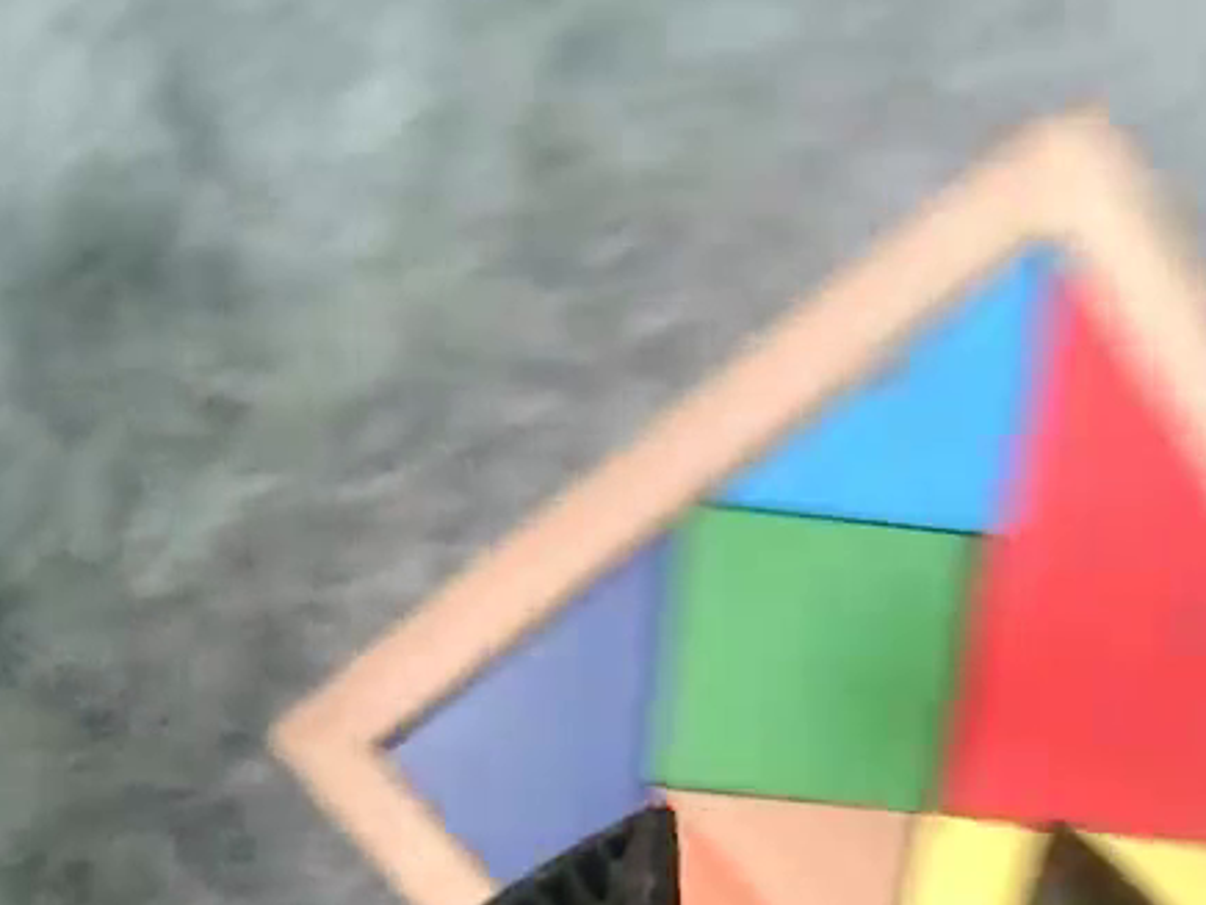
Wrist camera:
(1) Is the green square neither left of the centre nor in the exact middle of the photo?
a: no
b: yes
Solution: b
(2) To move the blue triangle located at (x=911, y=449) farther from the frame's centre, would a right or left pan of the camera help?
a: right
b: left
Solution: b
